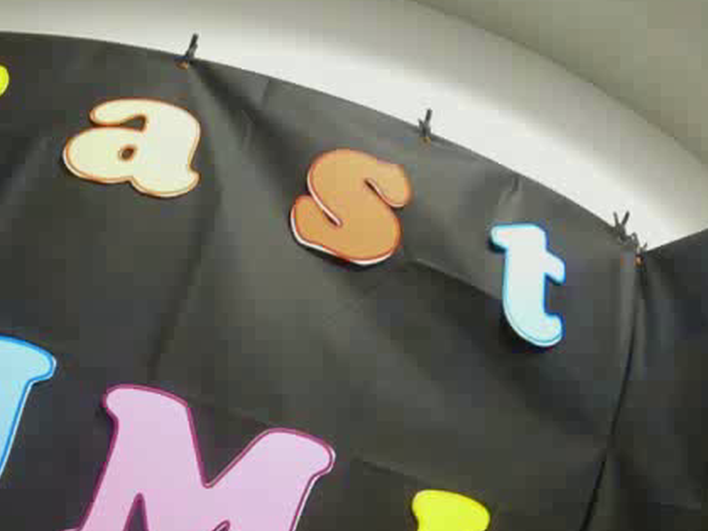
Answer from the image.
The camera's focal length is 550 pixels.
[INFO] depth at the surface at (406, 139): 123 cm
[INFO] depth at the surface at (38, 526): 58 cm
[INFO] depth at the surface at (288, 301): 91 cm
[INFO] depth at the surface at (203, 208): 94 cm
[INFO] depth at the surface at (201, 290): 86 cm
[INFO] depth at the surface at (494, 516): 89 cm
